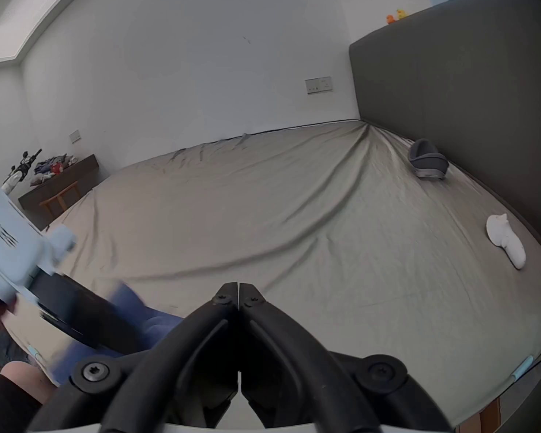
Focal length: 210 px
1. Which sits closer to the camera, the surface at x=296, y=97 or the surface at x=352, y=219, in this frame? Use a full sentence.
Between the surface at x=296, y=97 and the surface at x=352, y=219, the one closer to the camera is the surface at x=352, y=219.
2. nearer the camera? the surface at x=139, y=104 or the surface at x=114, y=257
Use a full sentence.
Weighing the surface at x=139, y=104 against the surface at x=114, y=257 for camera distance, the nearer is the surface at x=114, y=257.
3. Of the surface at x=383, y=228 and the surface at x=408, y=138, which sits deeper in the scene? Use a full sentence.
Of the surface at x=383, y=228 and the surface at x=408, y=138, the more distant from the viewpoint is the surface at x=408, y=138.
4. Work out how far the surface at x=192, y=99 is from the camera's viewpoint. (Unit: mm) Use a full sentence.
The surface at x=192, y=99 is at a depth of 1205 mm.
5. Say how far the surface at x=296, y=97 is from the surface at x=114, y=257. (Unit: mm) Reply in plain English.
Straight-line distance, the surface at x=296, y=97 to the surface at x=114, y=257: 1321 mm.
